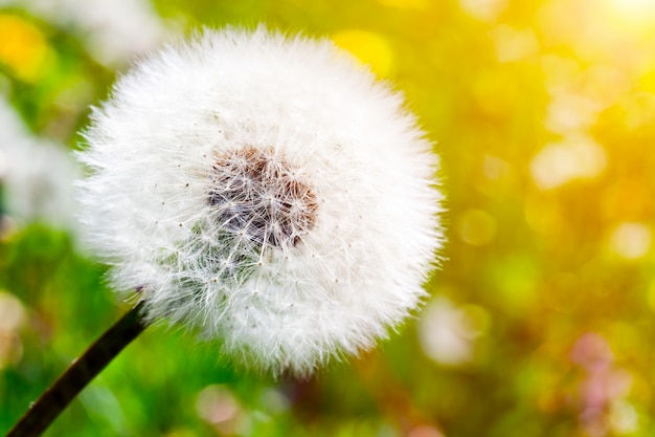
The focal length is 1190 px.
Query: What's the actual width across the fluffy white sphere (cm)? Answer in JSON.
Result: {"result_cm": 4.4}
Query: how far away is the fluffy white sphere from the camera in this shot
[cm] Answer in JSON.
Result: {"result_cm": 14.0}
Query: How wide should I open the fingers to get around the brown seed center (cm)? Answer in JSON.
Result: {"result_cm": 1.4}
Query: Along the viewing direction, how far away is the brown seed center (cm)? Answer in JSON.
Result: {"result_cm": 14.0}
